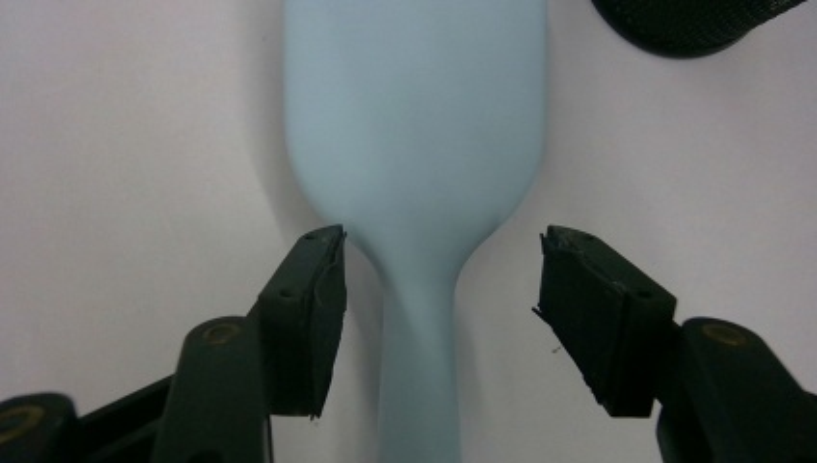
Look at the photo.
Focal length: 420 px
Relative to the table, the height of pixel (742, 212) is 0.0 in.
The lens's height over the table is 5.6 in.
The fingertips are 1.2 in off the table.
